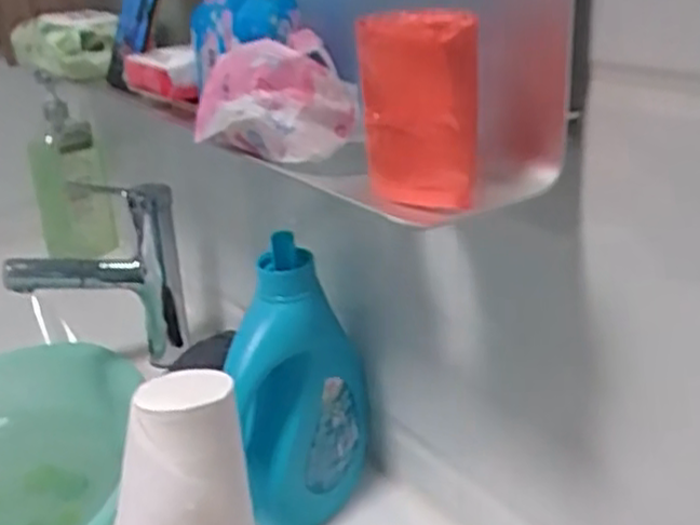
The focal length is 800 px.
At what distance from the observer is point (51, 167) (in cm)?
107.8

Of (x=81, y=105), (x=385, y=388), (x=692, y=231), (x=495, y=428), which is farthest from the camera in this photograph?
(x=81, y=105)

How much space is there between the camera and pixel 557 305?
475 millimetres

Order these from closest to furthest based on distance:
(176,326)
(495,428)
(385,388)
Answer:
(495,428), (385,388), (176,326)

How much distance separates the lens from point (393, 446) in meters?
0.66

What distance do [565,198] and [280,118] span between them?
16.1 centimetres

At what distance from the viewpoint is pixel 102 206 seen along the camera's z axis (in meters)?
1.12

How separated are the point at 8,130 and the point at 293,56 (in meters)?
0.76

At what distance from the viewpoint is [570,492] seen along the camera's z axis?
0.54 m

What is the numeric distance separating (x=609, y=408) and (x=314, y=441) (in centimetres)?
22.0

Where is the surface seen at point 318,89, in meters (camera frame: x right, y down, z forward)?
(-0.019, -0.101, 0.464)

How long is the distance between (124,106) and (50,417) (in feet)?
1.22

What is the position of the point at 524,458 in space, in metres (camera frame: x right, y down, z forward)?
(0.122, 0.137, 0.558)

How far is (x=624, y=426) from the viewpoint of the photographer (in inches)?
20.05

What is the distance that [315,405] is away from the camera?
601 mm

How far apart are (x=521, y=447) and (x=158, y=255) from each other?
42.2 cm

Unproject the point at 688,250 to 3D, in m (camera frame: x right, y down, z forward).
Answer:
(0.173, -0.006, 0.410)

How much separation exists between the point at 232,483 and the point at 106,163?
2.333 ft

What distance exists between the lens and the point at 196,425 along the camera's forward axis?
0.46m

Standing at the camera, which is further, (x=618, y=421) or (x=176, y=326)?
(x=176, y=326)

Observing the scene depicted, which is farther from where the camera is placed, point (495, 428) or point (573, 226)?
point (495, 428)

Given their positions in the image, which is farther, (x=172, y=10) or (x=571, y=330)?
(x=172, y=10)

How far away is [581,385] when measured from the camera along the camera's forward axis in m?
0.51
